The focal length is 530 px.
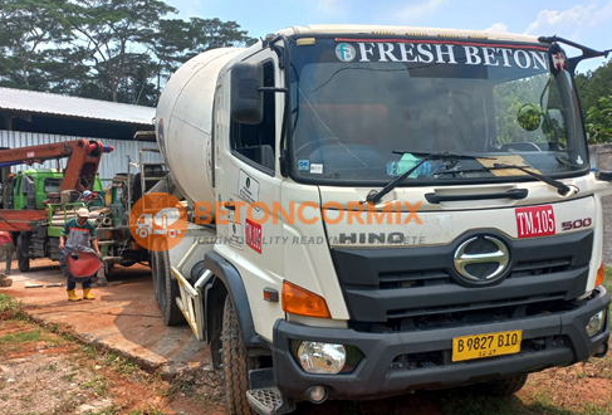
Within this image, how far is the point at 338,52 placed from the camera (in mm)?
3179

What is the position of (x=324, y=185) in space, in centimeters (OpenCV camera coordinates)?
(10, -12, 287)

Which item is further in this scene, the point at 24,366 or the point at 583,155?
the point at 24,366

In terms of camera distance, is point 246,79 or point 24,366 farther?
point 24,366

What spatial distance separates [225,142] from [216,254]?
0.87 metres

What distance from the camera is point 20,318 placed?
721 centimetres

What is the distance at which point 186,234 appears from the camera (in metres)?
5.82

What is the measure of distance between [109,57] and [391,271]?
130 feet

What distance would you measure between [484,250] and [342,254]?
0.79 meters

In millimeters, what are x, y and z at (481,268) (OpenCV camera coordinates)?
(950, 331, 2894)

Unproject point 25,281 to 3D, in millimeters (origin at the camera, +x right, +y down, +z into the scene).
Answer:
(-5849, 1533, 10646)

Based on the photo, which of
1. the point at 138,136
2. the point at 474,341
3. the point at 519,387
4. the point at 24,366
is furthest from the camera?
the point at 138,136

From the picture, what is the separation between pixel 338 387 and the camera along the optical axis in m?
2.75

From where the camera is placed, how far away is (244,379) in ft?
11.2

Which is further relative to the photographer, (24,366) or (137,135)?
(137,135)

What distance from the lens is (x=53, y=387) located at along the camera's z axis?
4.50m

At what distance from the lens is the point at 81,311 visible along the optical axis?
7.42 m

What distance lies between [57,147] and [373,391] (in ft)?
33.5

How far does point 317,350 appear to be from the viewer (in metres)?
2.79

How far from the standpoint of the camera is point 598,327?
10.7 feet

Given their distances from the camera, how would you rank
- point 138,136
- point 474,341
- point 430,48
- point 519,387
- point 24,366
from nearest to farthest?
point 474,341
point 430,48
point 519,387
point 24,366
point 138,136

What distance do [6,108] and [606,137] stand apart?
16.0m

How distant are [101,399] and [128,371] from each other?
2.24 ft
